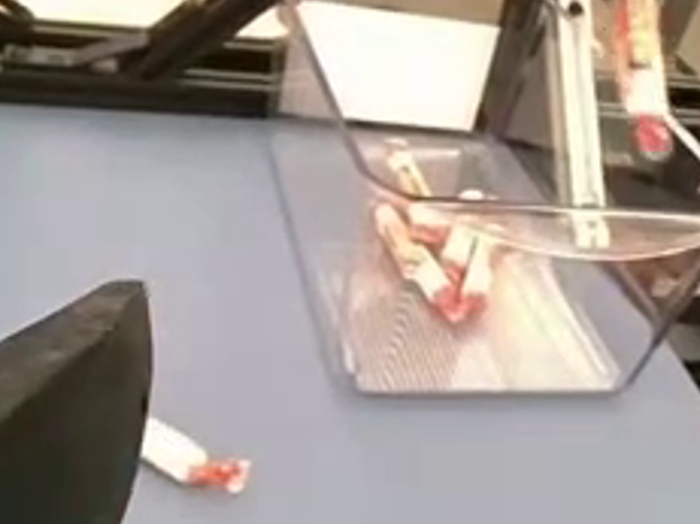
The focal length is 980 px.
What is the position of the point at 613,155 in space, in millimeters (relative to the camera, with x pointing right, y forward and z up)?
(139, 512, 56)

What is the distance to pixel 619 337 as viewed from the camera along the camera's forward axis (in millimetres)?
419

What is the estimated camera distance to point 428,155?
1.812ft

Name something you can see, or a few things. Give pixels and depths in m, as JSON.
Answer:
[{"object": "bin", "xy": [519, 237], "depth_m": 0.320}, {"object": "stick", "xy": [634, 16], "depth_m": 0.312}]

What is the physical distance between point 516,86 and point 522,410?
224 millimetres

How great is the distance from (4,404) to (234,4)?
46.5cm

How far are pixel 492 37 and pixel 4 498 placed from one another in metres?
0.492

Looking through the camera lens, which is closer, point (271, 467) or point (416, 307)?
point (271, 467)

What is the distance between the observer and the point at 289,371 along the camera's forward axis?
1.282ft

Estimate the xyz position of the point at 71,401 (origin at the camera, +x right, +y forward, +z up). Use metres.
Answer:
(-0.024, 0.086, -0.012)

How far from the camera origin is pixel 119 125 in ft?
1.685

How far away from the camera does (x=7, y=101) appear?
509 mm

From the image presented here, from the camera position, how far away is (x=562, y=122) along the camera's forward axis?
536 mm

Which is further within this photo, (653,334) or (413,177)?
(413,177)

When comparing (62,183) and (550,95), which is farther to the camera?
(550,95)

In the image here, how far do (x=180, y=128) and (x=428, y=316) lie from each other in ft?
0.597

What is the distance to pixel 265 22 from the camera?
23.52 inches

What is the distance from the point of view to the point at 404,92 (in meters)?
0.545
